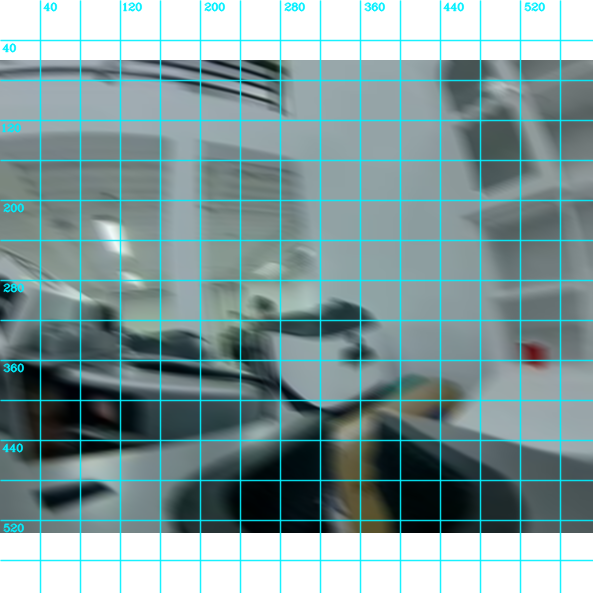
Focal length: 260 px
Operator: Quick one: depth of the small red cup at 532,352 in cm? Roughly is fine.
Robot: roughly 56 cm
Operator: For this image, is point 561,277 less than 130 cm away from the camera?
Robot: yes
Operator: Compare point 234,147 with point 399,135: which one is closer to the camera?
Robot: point 399,135
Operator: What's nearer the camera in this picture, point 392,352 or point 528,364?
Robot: point 528,364
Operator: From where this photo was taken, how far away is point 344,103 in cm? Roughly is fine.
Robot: roughly 146 cm
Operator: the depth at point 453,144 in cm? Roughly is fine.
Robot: roughly 65 cm
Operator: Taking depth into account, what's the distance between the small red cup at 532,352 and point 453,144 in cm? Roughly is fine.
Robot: roughly 71 cm
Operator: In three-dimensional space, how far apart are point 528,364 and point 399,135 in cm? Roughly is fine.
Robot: roughly 120 cm
